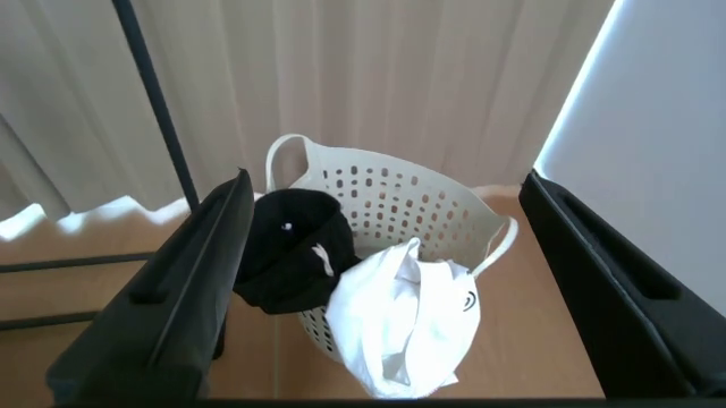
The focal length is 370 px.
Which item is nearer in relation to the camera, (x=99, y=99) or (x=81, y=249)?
(x=99, y=99)

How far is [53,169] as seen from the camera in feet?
2.949

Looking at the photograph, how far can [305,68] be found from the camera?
839 mm

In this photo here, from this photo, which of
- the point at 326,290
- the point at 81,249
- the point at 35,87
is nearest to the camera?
the point at 326,290

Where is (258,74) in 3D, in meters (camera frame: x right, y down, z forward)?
(-0.231, -0.294, 0.826)

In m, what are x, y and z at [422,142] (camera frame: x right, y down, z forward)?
(0.174, -0.177, 1.043)

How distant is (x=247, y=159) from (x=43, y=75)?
1.508ft

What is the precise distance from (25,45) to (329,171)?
0.667 m

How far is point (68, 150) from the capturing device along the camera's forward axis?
0.896 meters

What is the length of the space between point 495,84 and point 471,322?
0.674 meters

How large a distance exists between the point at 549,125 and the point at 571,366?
0.657m

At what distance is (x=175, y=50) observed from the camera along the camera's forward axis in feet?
2.433

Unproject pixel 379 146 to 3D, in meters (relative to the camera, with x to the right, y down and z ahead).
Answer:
(0.052, -0.162, 1.028)

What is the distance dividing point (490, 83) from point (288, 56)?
51.1 centimetres

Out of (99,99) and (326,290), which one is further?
(99,99)

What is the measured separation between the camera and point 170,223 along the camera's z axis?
105.3cm

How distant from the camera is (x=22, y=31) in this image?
72.6 centimetres

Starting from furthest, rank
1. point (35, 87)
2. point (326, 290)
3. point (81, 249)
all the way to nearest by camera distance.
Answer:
point (81, 249)
point (35, 87)
point (326, 290)

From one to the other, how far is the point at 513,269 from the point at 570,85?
0.524 metres

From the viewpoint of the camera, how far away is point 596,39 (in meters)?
0.899

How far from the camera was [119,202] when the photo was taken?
108.4 centimetres

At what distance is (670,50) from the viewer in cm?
74.0

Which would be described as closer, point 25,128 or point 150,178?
point 25,128
